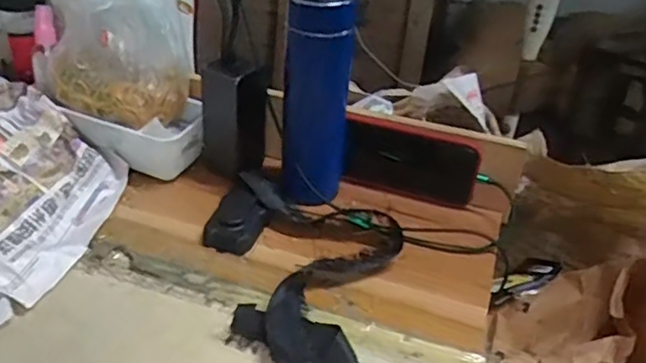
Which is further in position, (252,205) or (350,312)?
(252,205)

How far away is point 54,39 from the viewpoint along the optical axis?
0.669 meters

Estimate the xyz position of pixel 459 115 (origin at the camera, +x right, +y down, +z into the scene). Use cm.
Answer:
(24.2, -11.7, 109.7)

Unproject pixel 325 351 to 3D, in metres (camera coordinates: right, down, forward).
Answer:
(0.002, 0.135, 0.489)

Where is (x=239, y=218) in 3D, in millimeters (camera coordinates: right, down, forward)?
(-81, 36, 597)

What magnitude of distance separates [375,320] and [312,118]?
206 mm

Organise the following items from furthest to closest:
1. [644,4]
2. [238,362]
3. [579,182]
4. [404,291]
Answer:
[644,4] → [579,182] → [404,291] → [238,362]

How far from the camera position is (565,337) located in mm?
598

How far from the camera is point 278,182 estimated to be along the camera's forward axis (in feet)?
2.143

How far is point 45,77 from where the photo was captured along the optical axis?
68.0 cm

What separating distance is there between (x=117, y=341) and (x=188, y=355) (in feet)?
0.206

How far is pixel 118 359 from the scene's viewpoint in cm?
49.5

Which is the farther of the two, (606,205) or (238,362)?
(606,205)

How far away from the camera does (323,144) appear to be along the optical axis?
2.089ft

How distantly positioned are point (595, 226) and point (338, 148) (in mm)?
303

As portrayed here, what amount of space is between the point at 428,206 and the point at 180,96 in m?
0.293

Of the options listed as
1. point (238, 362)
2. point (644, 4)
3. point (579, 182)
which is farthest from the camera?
point (644, 4)

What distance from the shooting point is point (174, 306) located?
538mm

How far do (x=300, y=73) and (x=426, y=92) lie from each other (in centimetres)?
57.3

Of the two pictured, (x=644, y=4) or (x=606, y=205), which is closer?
(x=606, y=205)

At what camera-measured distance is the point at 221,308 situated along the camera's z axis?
538 mm

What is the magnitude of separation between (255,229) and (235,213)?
0.025m

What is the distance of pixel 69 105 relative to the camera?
641 millimetres
